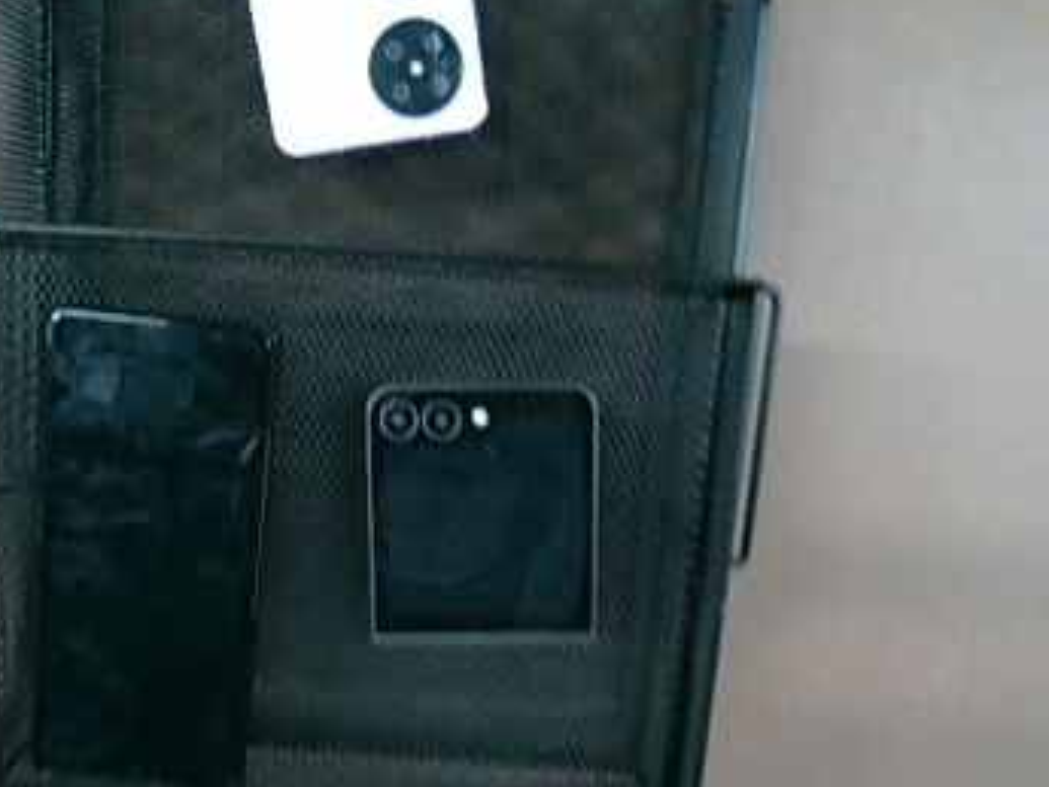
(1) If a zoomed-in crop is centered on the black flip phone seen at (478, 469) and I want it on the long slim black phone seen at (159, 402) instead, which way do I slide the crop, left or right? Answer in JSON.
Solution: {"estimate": "left"}
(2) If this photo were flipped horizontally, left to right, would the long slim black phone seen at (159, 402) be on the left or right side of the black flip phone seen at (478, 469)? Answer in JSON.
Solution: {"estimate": "right"}
